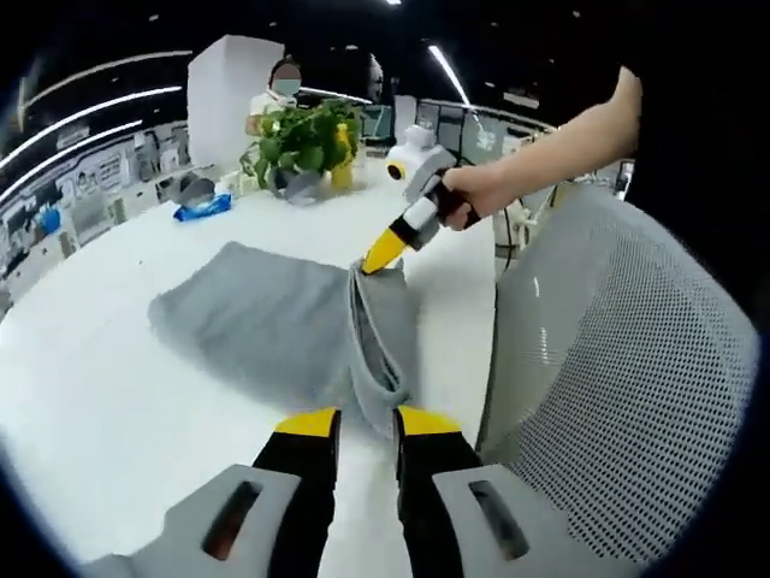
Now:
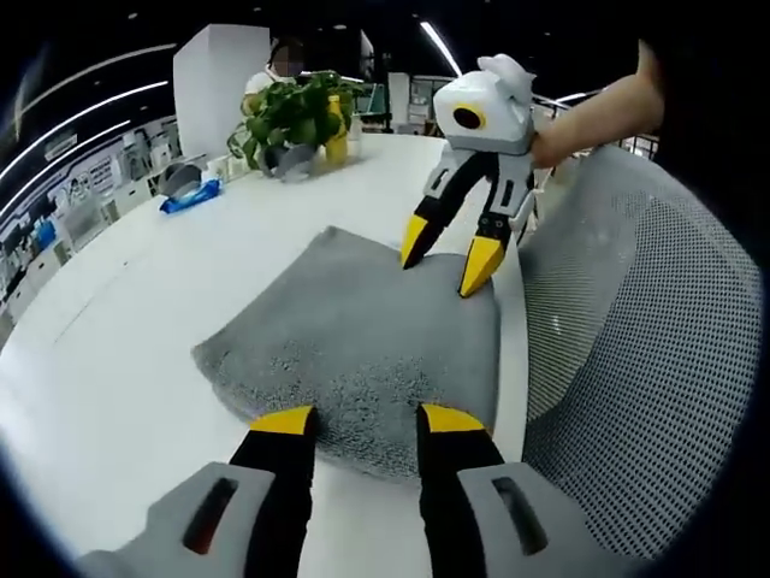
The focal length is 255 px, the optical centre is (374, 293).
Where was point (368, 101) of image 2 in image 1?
[375, 124]
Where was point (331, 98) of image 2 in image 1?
[340, 126]
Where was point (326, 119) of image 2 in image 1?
[334, 146]
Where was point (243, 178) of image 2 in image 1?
[253, 195]
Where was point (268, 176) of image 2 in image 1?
[277, 196]
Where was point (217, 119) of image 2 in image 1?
[225, 131]
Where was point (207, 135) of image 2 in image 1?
[216, 145]
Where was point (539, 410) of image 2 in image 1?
[498, 409]
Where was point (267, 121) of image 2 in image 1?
[280, 143]
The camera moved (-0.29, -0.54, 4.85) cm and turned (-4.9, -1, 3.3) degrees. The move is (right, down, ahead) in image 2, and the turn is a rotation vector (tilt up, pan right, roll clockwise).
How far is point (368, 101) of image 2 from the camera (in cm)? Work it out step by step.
Match in image 1: (375, 124)
Lens distortion: too large to triangulate
Depth by eye: about 153.8 cm
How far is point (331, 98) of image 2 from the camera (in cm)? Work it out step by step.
Match in image 1: (340, 126)
Lens distortion: too large to triangulate
Depth by eye: about 53.3 cm
